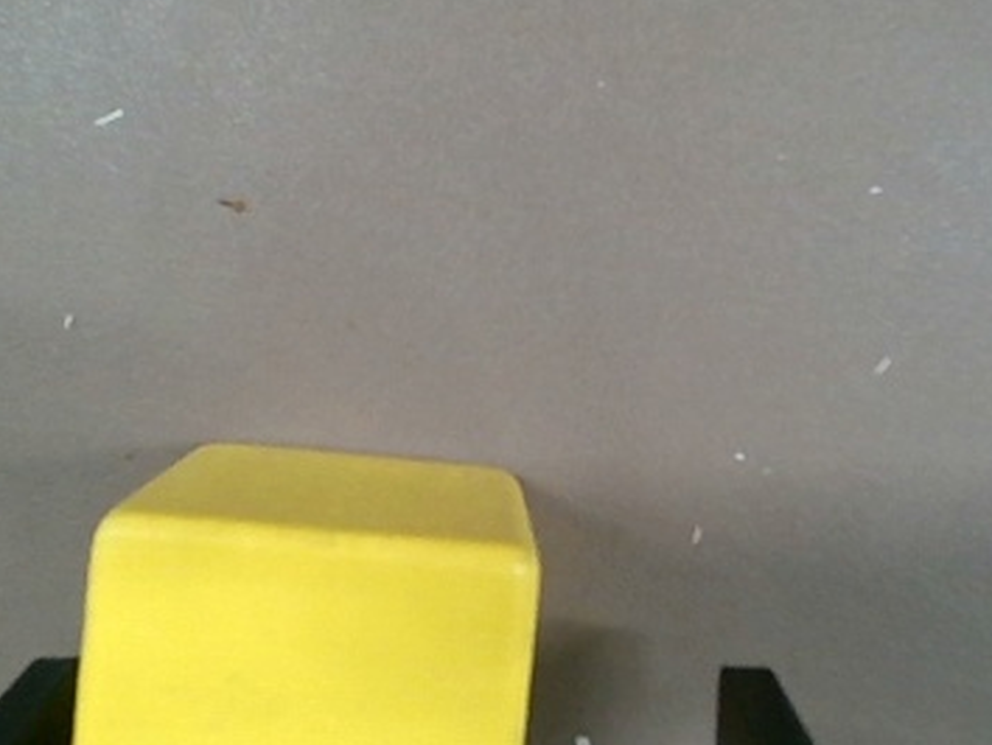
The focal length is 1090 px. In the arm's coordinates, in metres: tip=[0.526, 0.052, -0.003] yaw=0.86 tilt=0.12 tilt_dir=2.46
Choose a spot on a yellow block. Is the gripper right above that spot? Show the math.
Yellow block: pixel (306, 645)
Where the gripper would land: (414, 695)
Error right in the picture ≈ -0.008 m
Error up in the picture ≈ 0.022 m
Picture right, in the arm's axes = (cos(yaw), sin(yaw)) = (cos(0.86), sin(0.86)) = (0.652, 0.758)
Picture up, in the arm's axes = (-sin(yaw), cos(yaw)) = (-0.758, 0.652)
Move = error right × picture right + error up × picture up = -0.008 × (0.652, 0.758) + 0.022 × (-0.758, 0.652) = (-0.022, 0.008) m
New position = tip + move = (0.526, 0.052) + (-0.022, 0.008) = (0.504, 0.060) m
Distance to move = √((-0.022)² + 0.008²) = 0.023 m
Lined up (within 0.02 m)? 0.023 ≥ 0.02, so no
